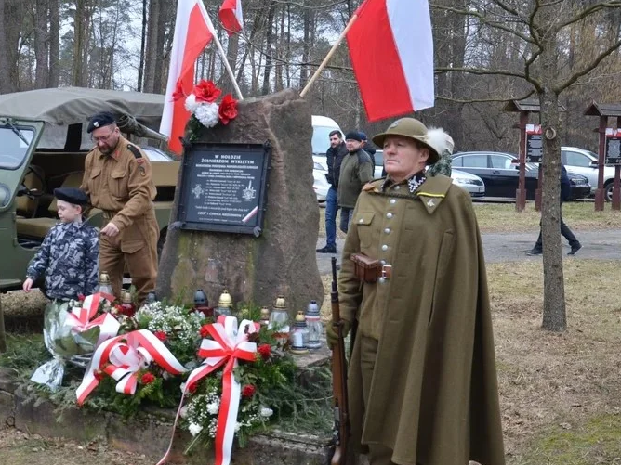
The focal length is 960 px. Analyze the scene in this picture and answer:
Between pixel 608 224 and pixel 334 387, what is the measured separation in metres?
15.6

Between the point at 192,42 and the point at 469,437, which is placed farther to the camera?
the point at 192,42

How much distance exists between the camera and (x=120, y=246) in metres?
6.79

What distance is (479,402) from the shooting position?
4072 millimetres

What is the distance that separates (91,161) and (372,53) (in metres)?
2.23

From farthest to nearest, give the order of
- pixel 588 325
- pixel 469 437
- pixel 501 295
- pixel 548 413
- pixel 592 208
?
pixel 592 208
pixel 501 295
pixel 588 325
pixel 548 413
pixel 469 437

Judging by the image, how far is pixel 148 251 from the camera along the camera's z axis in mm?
6868

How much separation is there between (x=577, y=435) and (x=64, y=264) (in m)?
3.25

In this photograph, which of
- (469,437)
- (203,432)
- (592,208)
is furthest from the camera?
(592,208)

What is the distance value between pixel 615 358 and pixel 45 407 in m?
4.31

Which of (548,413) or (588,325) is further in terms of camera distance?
(588,325)

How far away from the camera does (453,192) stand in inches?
157

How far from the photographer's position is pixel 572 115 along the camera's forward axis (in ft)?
111

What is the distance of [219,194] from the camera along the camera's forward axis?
234 inches

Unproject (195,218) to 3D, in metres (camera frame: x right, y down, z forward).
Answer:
(-0.73, -0.09, 6.05)

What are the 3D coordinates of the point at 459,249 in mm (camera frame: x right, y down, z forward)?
(598, 68, 3919)

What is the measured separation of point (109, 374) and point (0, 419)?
85cm

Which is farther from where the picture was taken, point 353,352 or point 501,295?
point 501,295

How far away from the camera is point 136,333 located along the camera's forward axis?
16.5 ft

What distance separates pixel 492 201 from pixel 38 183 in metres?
17.9

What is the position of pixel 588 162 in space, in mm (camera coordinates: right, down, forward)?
(7287, -1828, 25802)

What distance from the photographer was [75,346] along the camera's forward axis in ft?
17.4

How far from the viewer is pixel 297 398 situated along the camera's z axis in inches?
194
